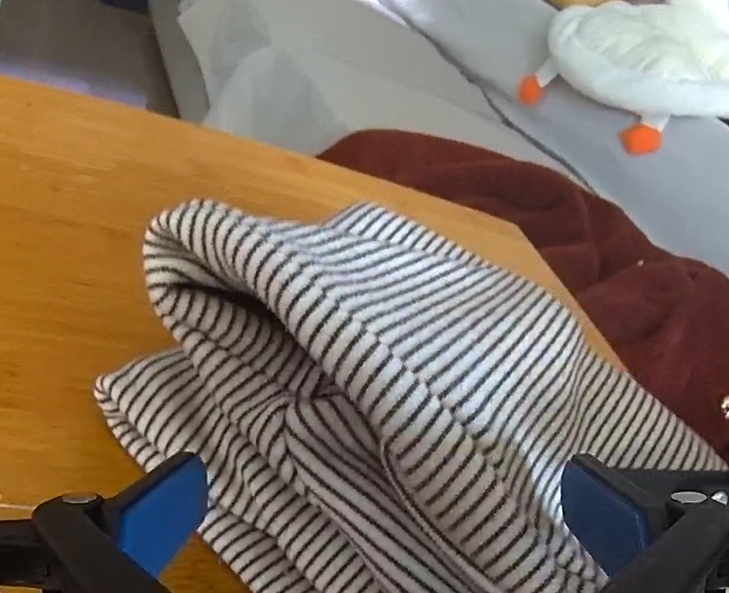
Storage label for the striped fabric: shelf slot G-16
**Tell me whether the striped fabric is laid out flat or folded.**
The striped fabric is loosely folded and rumpled.

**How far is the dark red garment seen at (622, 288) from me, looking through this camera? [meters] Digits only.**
0.528

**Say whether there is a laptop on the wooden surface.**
No, there is no laptop on the wooden surface.

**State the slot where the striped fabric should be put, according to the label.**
Shelf slot G-16

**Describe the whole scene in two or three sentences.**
A striped piece of fabric lies bunched up on a wooden surface, between two gripper fingers with blue pads. Behind it are a dark red cloth and a pale grey surface, with a white plush item with orange tips at the upper right.

